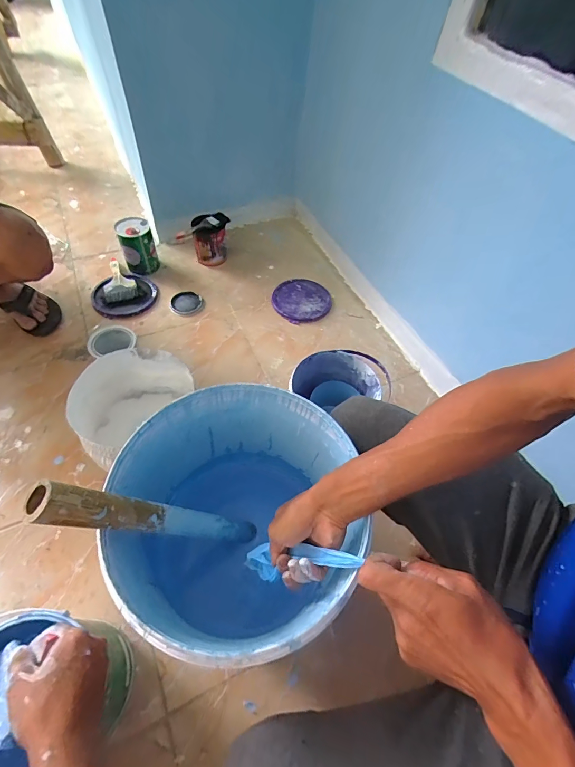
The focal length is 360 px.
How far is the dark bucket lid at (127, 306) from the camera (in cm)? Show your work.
Edges: (90, 301), (159, 292)
Actual span across the view ≈ 20.5 cm
Span in pixels = √((159 - 90)² + (301 - 292)²) = 70 px
Depth = focal length · actual span / span in pixels = 360 · 20.5 / 70 = 105.4 cm
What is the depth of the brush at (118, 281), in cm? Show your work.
Edges: (115, 258), (115, 303)
Actual span across the view ≈ 13.3 cm
Span in pixels = 303 - 258 = 45 px
Depth = focal length · actual span / span in pixels = 360 · 13.3 / 45 = 106.4 cm
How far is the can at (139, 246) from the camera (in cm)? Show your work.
Edges: (128, 217), (148, 275)
Actual span across the view ≈ 18.7 cm
Span in pixels = √((148 - 128)² + (275 - 217)²) = 61 px
Depth = focal length · actual span / span in pixels = 360 · 18.7 / 61 = 110.4 cm
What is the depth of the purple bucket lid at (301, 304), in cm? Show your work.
Edges: (271, 301), (332, 301)
Actual span across the view ≈ 19.0 cm
Span in pixels = 332 - 271 = 61 px
Depth = focal length · actual span / span in pixels = 360 · 19.0 / 61 = 112.1 cm
